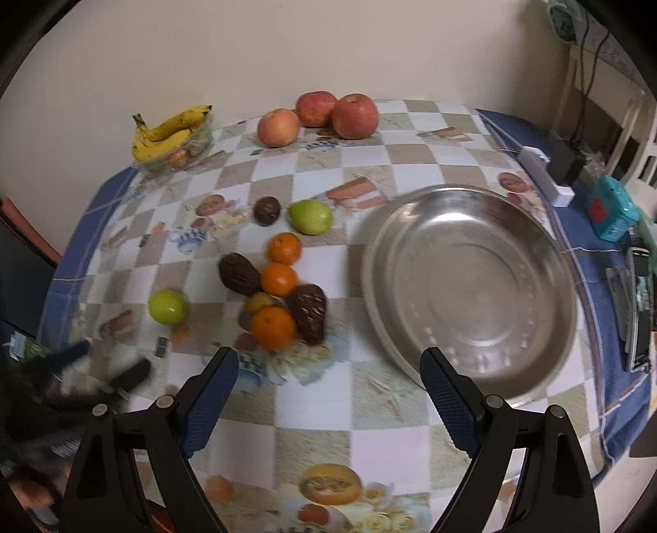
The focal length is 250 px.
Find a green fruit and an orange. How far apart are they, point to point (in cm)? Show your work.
Green fruit: pixel (311, 215), depth ≈ 25.6 cm
Orange: pixel (272, 324), depth ≈ 20.8 cm
Difference across the image ≈ 11.0 cm
Depth difference = 25.6 − 20.8 = 4.8 cm
Straight-line distance = √(difference across the image² + depth difference²) = √(11.0² + 4.8²) = 12.0 cm
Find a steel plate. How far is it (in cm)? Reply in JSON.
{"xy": [462, 272], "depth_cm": 23.6}
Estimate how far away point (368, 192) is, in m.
0.30
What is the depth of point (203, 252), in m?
0.30
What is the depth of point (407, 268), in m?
0.24
